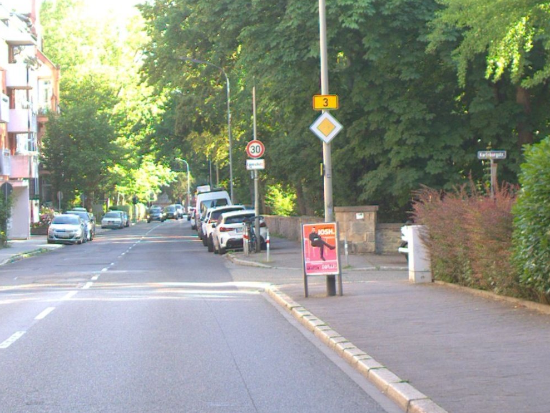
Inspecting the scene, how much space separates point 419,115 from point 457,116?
9055mm

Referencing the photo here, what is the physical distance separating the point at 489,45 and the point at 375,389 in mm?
31422

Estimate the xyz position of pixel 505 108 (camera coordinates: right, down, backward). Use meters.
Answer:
(6.73, -2.85, -56.20)

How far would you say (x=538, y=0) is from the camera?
42.3 m

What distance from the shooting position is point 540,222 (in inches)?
936

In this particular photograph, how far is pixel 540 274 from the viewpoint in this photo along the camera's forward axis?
80.7 feet

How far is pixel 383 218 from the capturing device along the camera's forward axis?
56.3m

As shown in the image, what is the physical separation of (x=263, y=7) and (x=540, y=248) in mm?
35074

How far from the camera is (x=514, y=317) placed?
79.8 feet

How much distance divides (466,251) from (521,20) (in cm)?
1410

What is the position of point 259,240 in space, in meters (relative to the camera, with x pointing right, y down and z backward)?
(-0.45, 1.02, -58.05)

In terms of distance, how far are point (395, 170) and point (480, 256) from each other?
92.2ft

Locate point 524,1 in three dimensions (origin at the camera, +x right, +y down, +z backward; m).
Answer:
(5.47, -4.47, -42.21)

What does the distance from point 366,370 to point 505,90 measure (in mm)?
38436

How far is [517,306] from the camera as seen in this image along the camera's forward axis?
87.0 feet

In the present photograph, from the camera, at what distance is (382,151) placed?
5963 cm

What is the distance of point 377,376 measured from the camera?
17957mm

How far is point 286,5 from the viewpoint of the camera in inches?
2318
